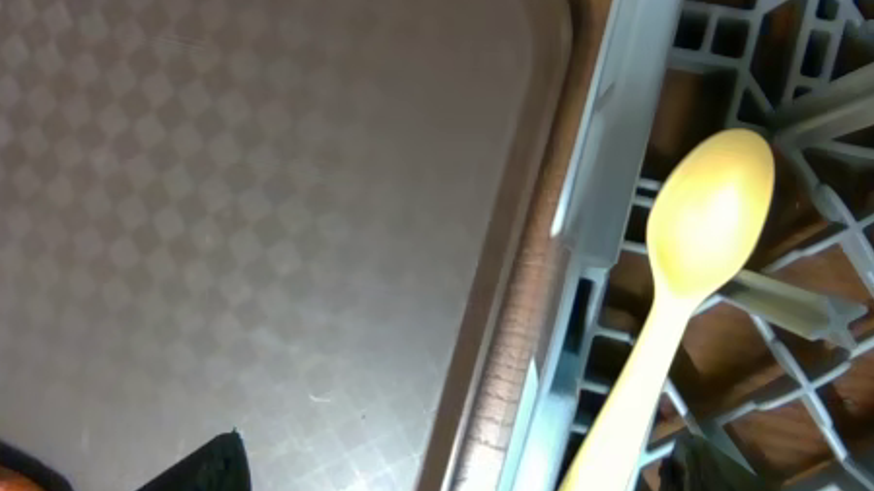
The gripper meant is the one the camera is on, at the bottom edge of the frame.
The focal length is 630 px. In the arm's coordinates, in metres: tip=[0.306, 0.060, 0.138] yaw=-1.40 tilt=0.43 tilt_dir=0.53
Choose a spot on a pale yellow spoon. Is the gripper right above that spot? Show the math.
Pale yellow spoon: pixel (711, 208)
Where the gripper would land: (511, 338)
Gap right in the image ≈ 0.062 m
Gap up in the image ≈ 0.046 m
Image right, in the arm's axes = (cos(yaw), sin(yaw)) = (cos(-1.40), sin(-1.40)) = (0.170, -0.985)
Image up, in the arm's axes = (-sin(yaw), cos(yaw)) = (0.985, 0.170)
Move = gap right × image right + gap up × image up = 0.062 × (0.170, -0.985) + 0.046 × (0.985, 0.170) = (0.056, -0.053) m
New position = tip + move = (0.306, 0.060) + (0.056, -0.053) = (0.362, 0.007) m
Distance to move = √(0.056² + (-0.053)²) = 0.077 m
Lined up (within 0.02 m)? 0.077 ≥ 0.02, so no
